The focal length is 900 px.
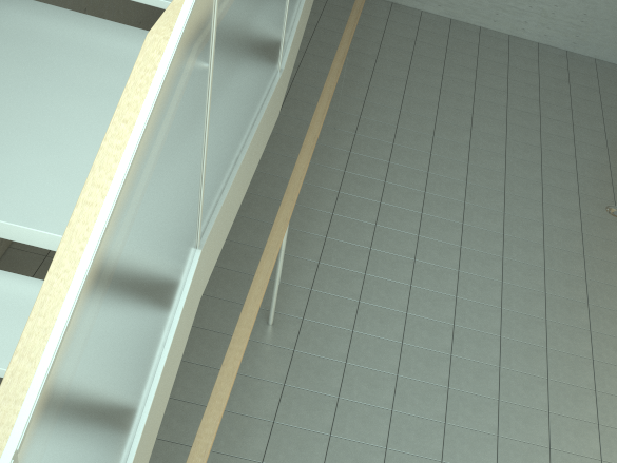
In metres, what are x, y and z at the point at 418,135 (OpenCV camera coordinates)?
(0.94, -0.78, 8.12)

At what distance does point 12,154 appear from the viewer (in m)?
3.69

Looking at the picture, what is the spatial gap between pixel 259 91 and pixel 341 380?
1909 millimetres

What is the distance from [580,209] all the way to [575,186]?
14.6 inches

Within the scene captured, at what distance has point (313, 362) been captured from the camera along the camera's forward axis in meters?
5.41

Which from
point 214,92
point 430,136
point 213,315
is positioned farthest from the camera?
point 430,136

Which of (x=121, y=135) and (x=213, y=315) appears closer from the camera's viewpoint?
(x=121, y=135)

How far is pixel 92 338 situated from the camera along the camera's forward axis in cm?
212

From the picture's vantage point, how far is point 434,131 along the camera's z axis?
8245 mm

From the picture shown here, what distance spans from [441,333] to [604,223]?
2.35 m

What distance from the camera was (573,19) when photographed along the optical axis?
404 inches

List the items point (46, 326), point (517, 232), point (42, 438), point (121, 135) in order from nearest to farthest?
point (42, 438) → point (46, 326) → point (121, 135) → point (517, 232)

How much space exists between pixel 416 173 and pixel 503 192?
0.73 meters

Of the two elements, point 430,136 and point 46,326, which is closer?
point 46,326

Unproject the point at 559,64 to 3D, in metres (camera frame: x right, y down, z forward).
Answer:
(2.64, -1.69, 10.06)

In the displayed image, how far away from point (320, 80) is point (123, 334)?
6.43 meters

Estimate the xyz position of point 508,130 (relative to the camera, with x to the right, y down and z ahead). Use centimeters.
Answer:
(181, -88, 855)

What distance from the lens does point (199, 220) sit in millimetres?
3217

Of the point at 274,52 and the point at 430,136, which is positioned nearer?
the point at 274,52

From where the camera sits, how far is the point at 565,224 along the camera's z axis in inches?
289

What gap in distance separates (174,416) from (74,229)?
2.66m

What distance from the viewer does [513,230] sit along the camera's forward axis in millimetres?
7108

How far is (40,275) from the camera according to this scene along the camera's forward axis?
567 centimetres
